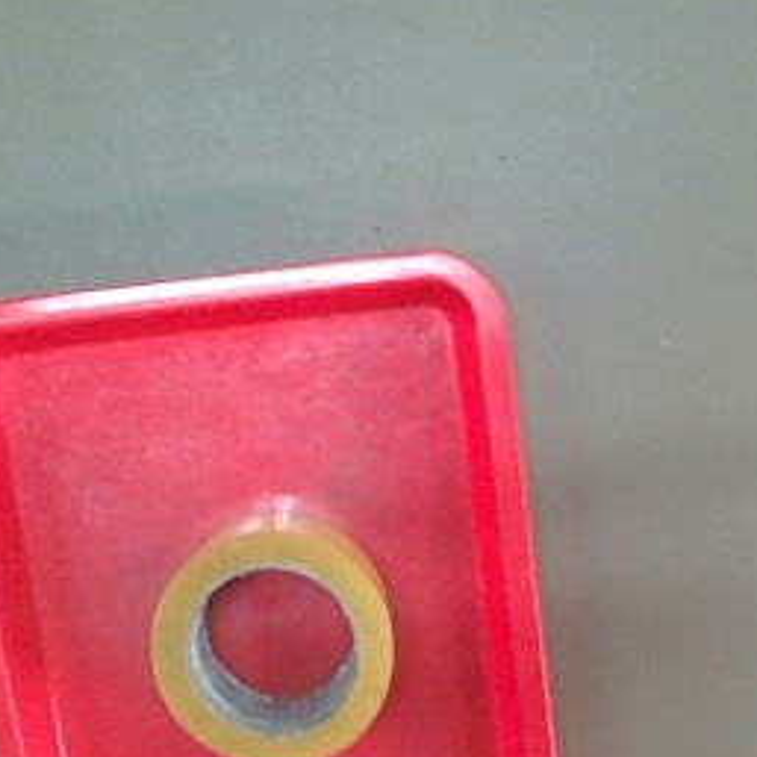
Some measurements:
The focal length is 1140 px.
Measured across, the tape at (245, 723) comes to 0.111 metres.
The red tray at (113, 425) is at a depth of 0.547 metres.
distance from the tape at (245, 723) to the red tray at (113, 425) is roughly 0.156 metres
